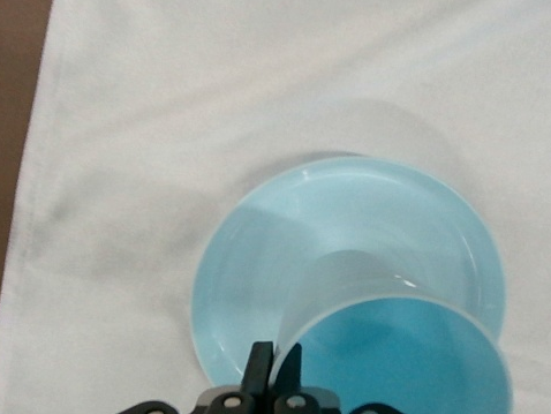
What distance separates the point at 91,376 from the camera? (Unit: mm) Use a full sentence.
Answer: The point at 91,376 is at a depth of 286 millimetres.
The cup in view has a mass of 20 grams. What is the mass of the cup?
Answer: 20 grams.
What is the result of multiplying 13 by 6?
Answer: The product of 13 and 6 is 78.
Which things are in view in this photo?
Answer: A cup, a shallow round dish, a cloth, a strip of brown surface and a black gripper are in view.
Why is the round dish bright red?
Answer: It is light blue, not red.
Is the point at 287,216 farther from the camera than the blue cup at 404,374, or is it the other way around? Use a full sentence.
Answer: Of the pair the point at 287,216 and the blue cup at 404,374, the one farther out is the point at 287,216.
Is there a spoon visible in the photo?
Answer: No, there is no spoon visible in the photo.
